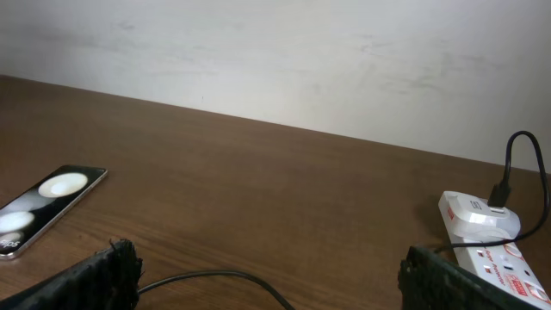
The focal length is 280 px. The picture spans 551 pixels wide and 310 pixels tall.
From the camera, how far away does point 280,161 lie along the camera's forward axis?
0.505 metres

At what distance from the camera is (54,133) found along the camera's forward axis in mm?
531

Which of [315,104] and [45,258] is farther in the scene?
[315,104]

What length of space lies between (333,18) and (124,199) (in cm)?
47.1

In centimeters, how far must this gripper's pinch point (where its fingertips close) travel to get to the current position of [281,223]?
27.5

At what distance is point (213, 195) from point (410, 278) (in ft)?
1.113

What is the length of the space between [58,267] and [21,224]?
88 millimetres

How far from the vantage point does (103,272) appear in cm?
7.7

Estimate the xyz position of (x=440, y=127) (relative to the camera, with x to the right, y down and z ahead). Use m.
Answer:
(0.337, -0.055, 0.559)

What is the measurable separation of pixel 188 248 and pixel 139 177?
0.560 feet

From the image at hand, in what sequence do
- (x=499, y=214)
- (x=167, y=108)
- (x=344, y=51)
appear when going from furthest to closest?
(x=167, y=108) > (x=344, y=51) > (x=499, y=214)

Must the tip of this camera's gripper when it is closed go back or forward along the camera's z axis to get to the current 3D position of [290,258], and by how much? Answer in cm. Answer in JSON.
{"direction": "forward", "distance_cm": 22.0}

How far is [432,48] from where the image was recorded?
1.645 feet

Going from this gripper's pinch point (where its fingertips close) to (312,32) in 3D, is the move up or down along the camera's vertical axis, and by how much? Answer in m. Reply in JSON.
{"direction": "up", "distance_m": 0.273}

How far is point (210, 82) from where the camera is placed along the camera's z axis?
65.2cm

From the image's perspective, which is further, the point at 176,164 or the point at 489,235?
the point at 176,164

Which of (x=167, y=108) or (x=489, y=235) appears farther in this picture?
(x=167, y=108)

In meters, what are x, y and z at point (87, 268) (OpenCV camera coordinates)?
(-0.048, 0.029, 0.071)

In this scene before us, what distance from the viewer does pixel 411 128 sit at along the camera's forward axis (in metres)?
0.577

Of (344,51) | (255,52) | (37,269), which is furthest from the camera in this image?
(255,52)

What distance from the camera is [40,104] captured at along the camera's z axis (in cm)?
64.2

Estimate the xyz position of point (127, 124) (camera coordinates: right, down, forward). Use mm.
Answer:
(-307, -63, 588)

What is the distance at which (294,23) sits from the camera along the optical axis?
54.7 centimetres

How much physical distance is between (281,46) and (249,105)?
0.495 feet

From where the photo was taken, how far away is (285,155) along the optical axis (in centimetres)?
52.6

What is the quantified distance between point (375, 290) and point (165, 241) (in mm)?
236

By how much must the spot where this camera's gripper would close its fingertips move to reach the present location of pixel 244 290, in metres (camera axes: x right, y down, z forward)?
(-0.028, 0.100, 0.180)
